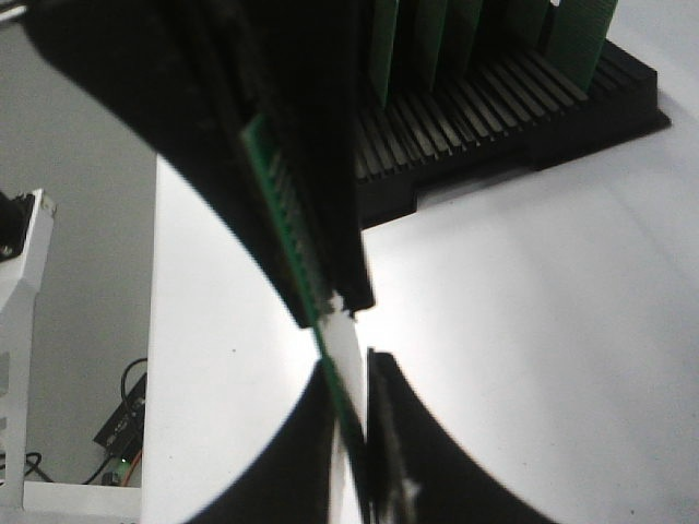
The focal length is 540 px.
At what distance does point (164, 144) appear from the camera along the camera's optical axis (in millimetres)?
91

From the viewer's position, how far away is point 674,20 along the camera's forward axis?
1.397 feet

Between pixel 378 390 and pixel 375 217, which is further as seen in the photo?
pixel 375 217

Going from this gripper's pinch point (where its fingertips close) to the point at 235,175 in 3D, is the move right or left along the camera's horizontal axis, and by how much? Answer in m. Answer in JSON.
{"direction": "left", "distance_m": 0.023}

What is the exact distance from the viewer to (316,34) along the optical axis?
0.274 ft

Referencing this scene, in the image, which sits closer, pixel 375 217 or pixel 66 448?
pixel 375 217

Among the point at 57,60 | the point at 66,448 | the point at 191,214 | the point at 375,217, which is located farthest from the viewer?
the point at 66,448

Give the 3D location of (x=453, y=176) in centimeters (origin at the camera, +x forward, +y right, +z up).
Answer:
(36.4, 7.3, 5.0)

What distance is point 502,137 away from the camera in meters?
0.348

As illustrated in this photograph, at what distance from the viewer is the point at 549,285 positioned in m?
0.309

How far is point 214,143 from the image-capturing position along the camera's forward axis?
91 millimetres

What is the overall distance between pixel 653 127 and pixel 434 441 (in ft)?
1.178

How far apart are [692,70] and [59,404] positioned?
1.410 meters

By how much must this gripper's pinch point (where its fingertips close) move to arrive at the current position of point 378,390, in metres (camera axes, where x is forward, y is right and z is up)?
(-0.020, 0.003, 0.007)

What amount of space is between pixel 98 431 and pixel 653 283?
4.106 feet

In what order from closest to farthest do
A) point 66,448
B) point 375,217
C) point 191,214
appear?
point 375,217 < point 191,214 < point 66,448

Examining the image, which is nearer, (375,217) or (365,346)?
(365,346)

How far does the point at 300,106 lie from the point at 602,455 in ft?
0.763

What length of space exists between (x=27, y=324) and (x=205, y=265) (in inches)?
7.22

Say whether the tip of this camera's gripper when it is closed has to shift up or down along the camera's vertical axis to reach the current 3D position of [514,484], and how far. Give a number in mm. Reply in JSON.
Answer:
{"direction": "down", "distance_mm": 76}

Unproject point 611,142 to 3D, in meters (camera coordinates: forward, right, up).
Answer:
(0.363, 0.177, 0.072)

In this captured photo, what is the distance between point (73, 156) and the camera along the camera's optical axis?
1978mm

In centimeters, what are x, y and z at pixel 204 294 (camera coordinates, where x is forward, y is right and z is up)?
(37.1, -9.7, -3.1)

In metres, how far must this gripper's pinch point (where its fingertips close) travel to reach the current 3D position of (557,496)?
0.173

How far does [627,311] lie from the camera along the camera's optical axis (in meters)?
0.287

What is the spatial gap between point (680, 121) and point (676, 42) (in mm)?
93

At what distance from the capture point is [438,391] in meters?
0.286
